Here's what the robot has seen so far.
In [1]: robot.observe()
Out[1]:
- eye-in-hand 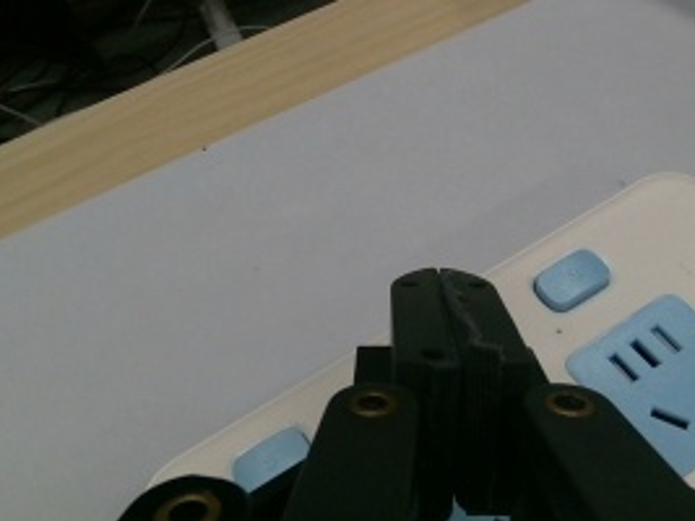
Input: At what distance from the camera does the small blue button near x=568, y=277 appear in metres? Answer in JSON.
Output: {"result_m": 0.141}
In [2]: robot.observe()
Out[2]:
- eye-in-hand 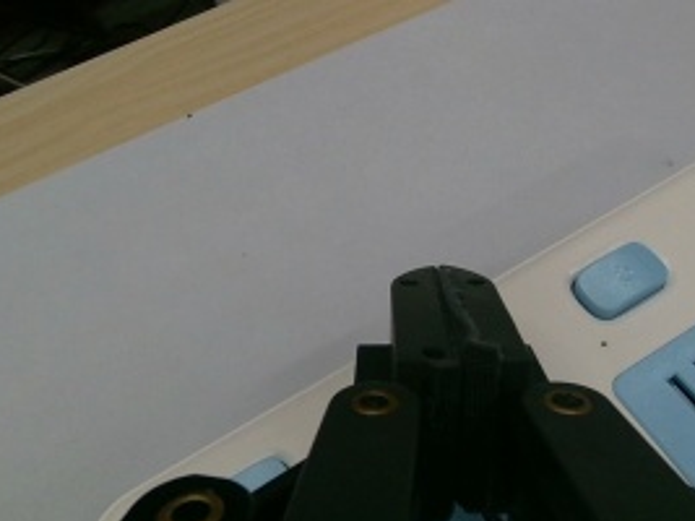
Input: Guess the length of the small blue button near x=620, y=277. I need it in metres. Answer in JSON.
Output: {"result_m": 0.018}
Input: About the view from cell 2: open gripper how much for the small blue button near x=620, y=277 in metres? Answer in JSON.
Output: {"result_m": 0.012}
